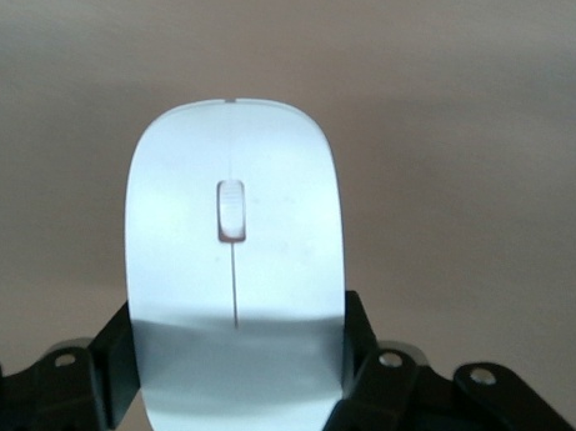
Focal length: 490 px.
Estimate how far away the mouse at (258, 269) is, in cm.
13.4
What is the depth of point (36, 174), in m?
0.270
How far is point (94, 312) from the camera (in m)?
0.285
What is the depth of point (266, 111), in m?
0.133
